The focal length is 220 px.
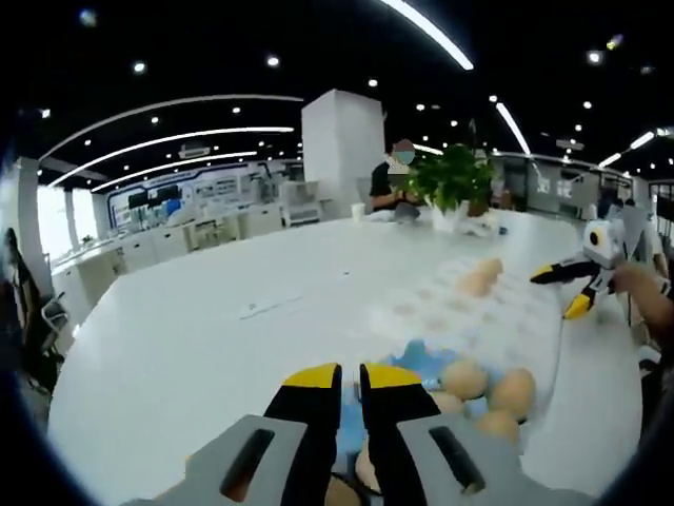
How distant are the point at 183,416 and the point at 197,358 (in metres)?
0.107

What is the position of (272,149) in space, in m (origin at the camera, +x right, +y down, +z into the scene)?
(-1.749, -2.617, 4.715)

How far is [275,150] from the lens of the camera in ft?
15.557

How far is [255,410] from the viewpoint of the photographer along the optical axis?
16.7cm

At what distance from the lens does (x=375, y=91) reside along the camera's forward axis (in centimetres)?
264.1

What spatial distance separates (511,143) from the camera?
11.047 ft

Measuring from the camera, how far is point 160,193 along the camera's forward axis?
354.3cm

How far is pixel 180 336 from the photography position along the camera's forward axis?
0.269m

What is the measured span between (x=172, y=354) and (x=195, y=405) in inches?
4.47

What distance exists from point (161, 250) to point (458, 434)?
267.9 cm

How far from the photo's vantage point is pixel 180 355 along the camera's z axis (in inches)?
8.88

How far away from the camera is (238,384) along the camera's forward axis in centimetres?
19.9

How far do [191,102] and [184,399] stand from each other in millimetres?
3976

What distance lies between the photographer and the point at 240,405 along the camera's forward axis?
6.69 inches

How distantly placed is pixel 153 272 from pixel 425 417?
35.26 inches

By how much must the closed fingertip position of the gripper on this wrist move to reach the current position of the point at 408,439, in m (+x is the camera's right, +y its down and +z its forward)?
(0.020, -0.001, -0.079)

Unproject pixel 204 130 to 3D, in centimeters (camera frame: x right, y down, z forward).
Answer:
(-280.1, -255.8, 327.4)

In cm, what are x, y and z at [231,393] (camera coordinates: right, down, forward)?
(-12.1, 14.3, 18.3)
